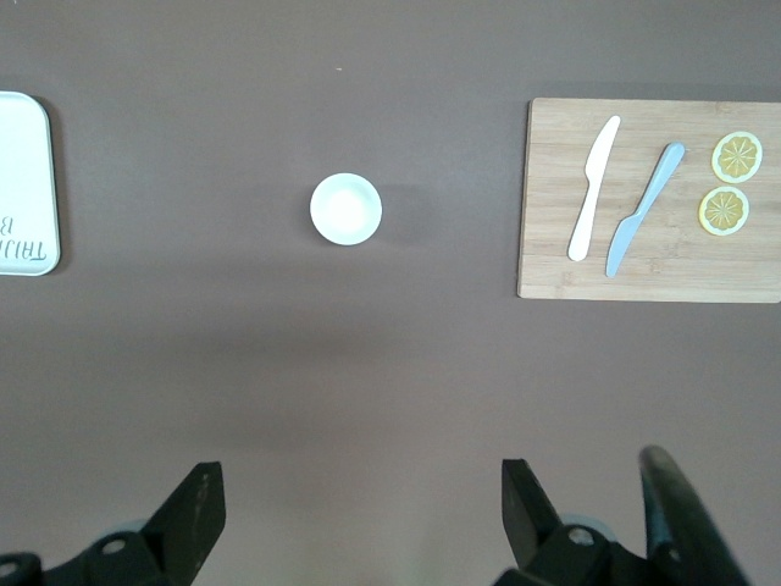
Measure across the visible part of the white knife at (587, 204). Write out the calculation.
Actual size ≈ 16.9 cm
Edges: (573, 260), (609, 118)
Size in pixels = sqrt((609 - 573)^2 + (260 - 118)^2) = 146 px
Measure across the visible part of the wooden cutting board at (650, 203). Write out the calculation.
Actual size ≈ 23.5 cm
Edges: (649, 299), (653, 100)
Size in pixels = sqrt((653 - 649)^2 + (299 - 100)^2) = 199 px
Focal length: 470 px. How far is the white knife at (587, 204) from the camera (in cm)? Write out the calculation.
Depth = focal length * actual size / size in pixels = 470 * 16.9 / 146 = 54.4 cm
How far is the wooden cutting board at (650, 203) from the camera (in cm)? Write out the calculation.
Depth = focal length * actual size / size in pixels = 470 * 23.5 / 199 = 55.5 cm
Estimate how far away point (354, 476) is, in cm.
64.7
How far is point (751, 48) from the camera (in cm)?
54.4
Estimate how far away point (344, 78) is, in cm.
55.8
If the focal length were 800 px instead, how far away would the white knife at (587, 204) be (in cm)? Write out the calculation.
Depth = focal length * actual size / size in pixels = 800 * 16.9 / 146 = 92.6 cm
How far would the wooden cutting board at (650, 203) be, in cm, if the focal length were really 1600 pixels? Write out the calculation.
Depth = focal length * actual size / size in pixels = 1600 * 23.5 / 199 = 188.9 cm
